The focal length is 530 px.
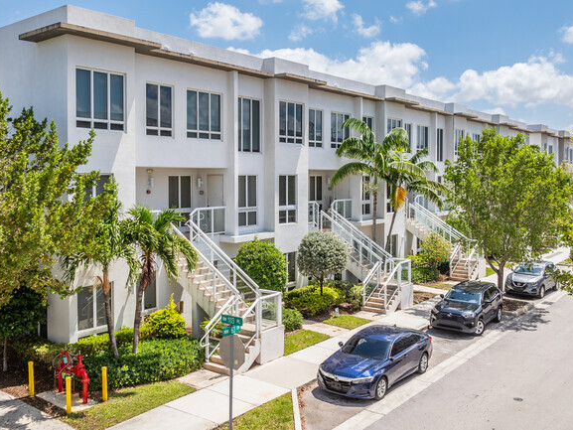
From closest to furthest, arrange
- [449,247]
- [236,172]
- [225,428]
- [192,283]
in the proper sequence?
[225,428]
[192,283]
[236,172]
[449,247]

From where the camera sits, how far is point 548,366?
1538 centimetres

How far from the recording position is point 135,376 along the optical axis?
1355 centimetres

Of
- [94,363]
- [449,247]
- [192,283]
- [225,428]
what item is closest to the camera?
[225,428]

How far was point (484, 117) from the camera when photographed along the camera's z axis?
134 feet

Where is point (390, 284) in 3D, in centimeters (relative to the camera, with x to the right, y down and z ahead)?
(442, 295, 2253)

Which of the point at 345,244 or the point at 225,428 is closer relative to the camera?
the point at 225,428

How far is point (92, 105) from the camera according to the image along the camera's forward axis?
15.5 meters

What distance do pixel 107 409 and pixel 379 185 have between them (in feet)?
62.9

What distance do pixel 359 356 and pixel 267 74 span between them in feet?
39.4

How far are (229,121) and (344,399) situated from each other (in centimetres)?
1107

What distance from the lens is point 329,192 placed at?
27.4 meters

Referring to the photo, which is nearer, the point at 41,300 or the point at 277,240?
the point at 41,300

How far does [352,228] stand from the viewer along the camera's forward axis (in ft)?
80.8

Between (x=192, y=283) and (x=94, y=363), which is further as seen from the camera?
(x=192, y=283)

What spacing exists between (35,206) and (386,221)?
20636 millimetres

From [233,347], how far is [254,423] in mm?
2254

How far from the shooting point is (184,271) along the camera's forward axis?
17.3 m

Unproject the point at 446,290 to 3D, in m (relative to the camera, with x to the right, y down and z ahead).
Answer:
(7.73, 3.65, 25.63)

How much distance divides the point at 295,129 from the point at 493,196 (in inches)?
335

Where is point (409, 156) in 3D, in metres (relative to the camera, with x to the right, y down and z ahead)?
(7.25, -3.45, 31.27)

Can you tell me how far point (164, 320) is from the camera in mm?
16005

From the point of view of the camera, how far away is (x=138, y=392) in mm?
13051
